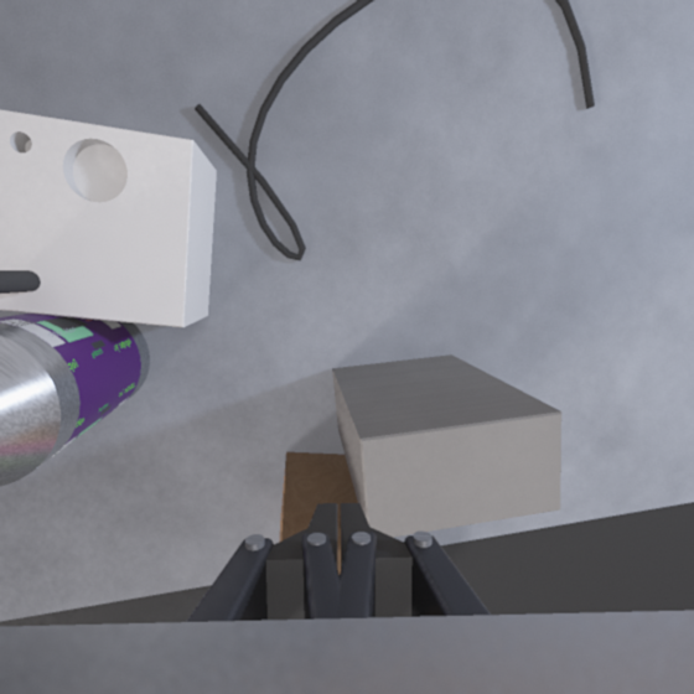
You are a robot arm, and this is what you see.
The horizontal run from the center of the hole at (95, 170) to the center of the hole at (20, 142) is 1.2 inches.
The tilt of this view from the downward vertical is 12 degrees.
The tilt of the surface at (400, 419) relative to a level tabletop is 90 degrees.
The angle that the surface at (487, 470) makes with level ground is 0 degrees.
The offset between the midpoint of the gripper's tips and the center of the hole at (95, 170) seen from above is 6.2 inches.
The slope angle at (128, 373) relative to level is 90 degrees.
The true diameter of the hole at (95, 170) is 1.0 inches.
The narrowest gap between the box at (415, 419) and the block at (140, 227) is 3.3 inches.
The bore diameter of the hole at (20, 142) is 0.3 inches.
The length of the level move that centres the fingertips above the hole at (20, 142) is 7.2 inches.
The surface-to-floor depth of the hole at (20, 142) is 0.4 inches.
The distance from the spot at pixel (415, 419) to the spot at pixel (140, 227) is 5.9 inches.
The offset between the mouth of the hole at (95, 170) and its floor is 0.3 inches.
